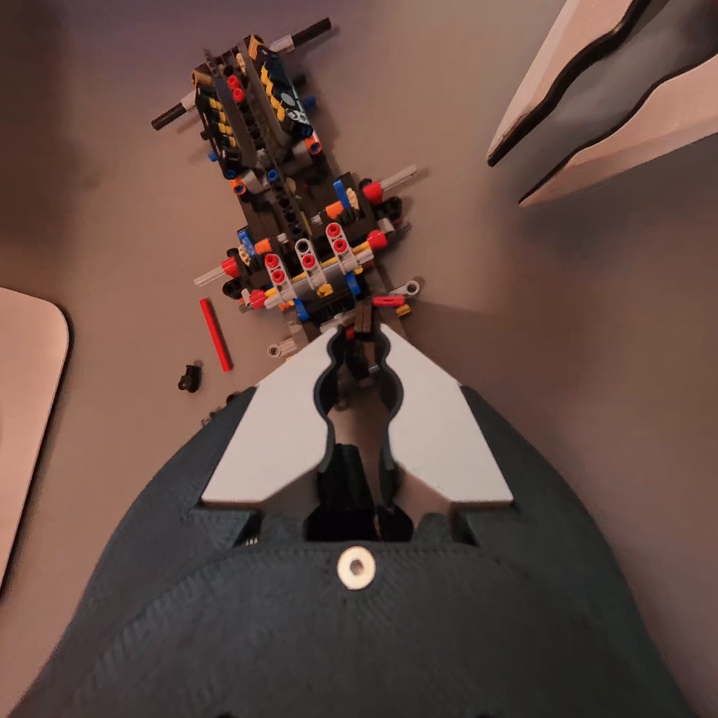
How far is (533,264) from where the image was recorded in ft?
0.492

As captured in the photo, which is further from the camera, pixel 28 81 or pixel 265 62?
pixel 28 81

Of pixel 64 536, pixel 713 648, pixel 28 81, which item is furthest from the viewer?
pixel 28 81

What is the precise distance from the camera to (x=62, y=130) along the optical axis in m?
0.223

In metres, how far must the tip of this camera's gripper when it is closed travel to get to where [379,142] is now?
0.110

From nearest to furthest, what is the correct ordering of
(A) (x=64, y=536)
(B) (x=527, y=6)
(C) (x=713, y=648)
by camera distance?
(C) (x=713, y=648) < (B) (x=527, y=6) < (A) (x=64, y=536)

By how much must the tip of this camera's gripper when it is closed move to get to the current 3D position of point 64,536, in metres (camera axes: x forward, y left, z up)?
(0.049, 0.196, -0.133)

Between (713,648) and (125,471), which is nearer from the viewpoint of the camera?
(713,648)

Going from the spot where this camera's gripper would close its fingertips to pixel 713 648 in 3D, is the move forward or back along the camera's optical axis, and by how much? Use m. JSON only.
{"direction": "back", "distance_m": 0.026}

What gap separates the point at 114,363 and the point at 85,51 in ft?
0.769

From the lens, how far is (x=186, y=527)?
2.30 inches

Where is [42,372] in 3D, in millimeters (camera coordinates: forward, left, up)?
(209, 219, -9)

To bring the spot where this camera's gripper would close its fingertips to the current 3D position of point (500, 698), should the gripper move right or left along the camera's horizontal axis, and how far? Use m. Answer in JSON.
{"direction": "right", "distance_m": 0.017}

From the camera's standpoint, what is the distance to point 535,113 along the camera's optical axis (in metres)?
0.115

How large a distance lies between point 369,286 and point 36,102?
306 mm

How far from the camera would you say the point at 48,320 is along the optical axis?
211 millimetres

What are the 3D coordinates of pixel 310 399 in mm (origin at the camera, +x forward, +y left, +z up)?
(89, 14, -12)

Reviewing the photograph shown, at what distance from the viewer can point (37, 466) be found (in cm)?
20.9

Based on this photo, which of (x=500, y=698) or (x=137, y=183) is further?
(x=137, y=183)

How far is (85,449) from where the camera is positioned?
0.660 ft

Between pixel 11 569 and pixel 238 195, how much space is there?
0.972 feet

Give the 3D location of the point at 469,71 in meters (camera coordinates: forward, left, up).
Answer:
(0.162, -0.059, 0.154)

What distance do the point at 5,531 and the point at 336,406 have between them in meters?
0.251

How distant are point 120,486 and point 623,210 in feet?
1.054

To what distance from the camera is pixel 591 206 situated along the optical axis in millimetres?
146

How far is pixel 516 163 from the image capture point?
15.4 centimetres

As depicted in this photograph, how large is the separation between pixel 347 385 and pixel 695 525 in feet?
0.542
